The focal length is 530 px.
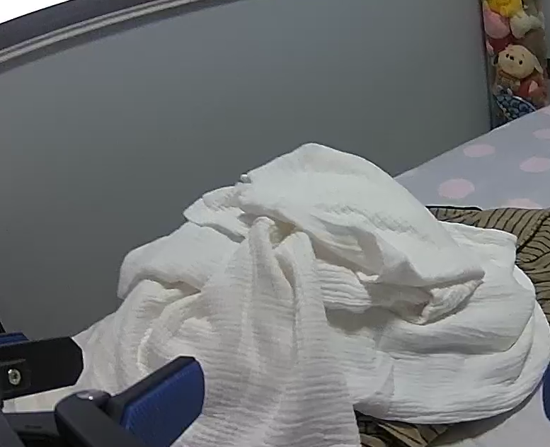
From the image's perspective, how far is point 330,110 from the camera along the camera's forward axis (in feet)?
5.525

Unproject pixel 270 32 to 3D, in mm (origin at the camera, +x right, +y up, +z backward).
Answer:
(-29, 567, -1509)

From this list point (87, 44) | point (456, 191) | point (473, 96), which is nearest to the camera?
point (456, 191)

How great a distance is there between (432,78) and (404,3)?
0.317 meters

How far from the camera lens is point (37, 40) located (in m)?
1.194

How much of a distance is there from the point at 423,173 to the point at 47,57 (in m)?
0.962

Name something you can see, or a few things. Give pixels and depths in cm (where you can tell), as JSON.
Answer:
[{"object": "crumpled white crinkle-cloth garment", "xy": [328, 297]}, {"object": "brown striped garment", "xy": [534, 241], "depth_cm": 57.3}]

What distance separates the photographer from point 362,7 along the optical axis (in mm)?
1647

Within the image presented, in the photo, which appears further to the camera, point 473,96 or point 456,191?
point 473,96

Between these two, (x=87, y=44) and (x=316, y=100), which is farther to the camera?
(x=316, y=100)

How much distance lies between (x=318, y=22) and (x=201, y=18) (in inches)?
15.67

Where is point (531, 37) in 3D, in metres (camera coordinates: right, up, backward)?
(0.979, 0.749, -1.814)

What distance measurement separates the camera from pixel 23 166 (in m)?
1.249

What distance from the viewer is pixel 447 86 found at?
1936mm

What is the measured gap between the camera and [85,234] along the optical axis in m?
1.376

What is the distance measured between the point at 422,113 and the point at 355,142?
332mm

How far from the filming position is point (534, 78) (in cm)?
186.2

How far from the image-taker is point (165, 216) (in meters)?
1.485
